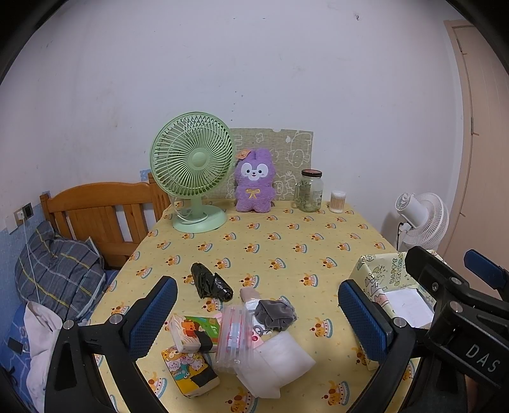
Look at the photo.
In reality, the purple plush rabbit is 4.8 in wide.
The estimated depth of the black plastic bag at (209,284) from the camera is 11.8 in.
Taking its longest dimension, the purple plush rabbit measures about 8.7 in.
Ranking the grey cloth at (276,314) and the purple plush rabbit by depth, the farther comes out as the purple plush rabbit.
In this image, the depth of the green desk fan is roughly 15.8 in.
